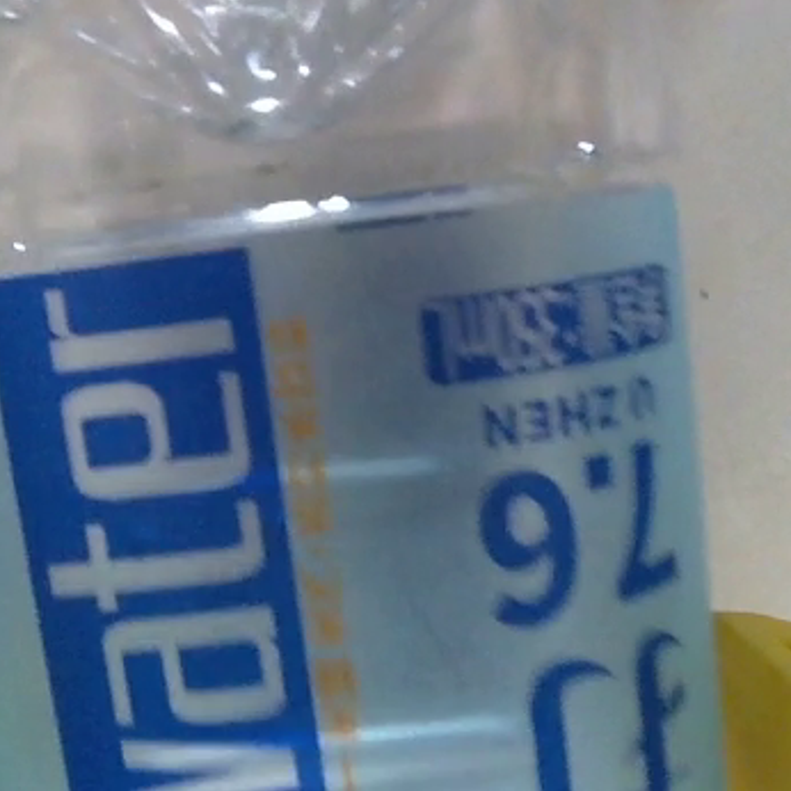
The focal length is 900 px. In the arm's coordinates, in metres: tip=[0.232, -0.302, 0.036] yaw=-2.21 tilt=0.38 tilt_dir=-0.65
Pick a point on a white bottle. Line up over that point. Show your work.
White bottle: at (392, 357)
Spot straight below the gripper: (359, 662)
Offset right in the image ≈ 0.002 m
Offset up in the image ≈ 0.034 m
Image right, in the arm's axes = (cos(yaw), sin(yaw)) = (cos(-2.21), sin(-2.21)) = (-0.597, -0.803)
Image up, in the arm's axes = (-sin(yaw), cos(yaw)) = (0.803, -0.597)
Move = offset right × image right + offset up × image up = 0.002 × (-0.597, -0.803) + 0.034 × (0.803, -0.597) = (0.026, -0.022) m
New position = tip + move = (0.232, -0.302) + (0.026, -0.022) = (0.258, -0.324) m
Distance to move = √(0.026² + (-0.022)²) = 0.034 m
Lined up before the move (within 0.02 m)? 0.034 ≥ 0.02, so no
